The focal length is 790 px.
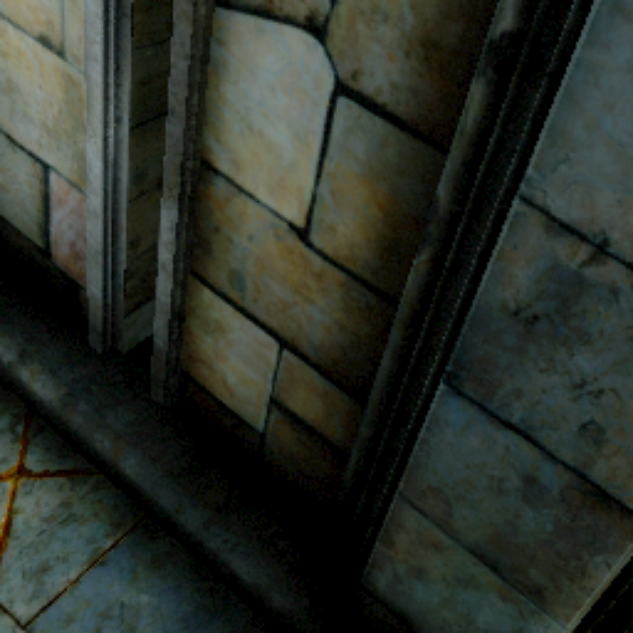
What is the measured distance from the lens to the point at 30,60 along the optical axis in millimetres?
2386

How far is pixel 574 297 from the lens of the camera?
1.29m

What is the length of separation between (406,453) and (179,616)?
1.03m

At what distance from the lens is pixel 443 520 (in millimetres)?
1898

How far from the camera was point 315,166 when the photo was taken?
1.84 meters

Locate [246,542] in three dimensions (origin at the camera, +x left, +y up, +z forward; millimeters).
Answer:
(176, -634, 2651)

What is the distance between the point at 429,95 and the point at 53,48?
126cm

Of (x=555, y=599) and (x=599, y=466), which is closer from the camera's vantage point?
(x=599, y=466)

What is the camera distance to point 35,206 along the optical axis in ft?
9.35

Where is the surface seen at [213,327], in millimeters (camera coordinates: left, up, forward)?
(284, -10, 2518)

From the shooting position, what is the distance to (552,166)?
46.1 inches

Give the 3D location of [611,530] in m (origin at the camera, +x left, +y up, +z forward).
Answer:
(-0.57, -0.40, 1.55)

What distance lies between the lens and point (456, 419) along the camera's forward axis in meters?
1.67

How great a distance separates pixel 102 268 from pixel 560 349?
1697 mm

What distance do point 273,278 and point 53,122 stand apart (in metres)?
0.88

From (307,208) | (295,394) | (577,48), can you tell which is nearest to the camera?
(577,48)

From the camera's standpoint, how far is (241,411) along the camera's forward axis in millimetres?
2682

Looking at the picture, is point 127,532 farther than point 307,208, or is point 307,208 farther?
point 127,532

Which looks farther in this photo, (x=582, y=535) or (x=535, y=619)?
(x=535, y=619)

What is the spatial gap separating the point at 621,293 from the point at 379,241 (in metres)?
0.71

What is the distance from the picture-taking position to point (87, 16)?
201cm

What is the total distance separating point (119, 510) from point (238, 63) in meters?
1.58

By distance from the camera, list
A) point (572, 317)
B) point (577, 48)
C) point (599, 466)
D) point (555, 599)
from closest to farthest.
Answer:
point (577, 48) → point (572, 317) → point (599, 466) → point (555, 599)
